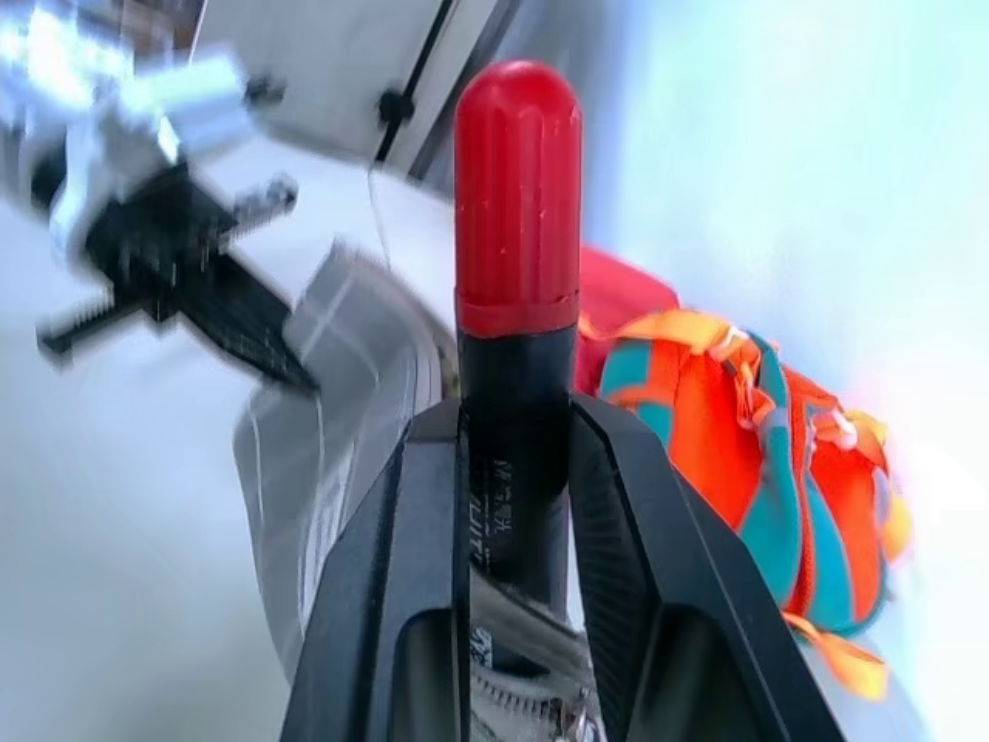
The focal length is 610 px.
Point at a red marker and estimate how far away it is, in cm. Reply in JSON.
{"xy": [516, 146], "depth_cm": 7.7}
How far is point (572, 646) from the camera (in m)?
0.097
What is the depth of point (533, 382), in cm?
8.9
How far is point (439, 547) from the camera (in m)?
0.064
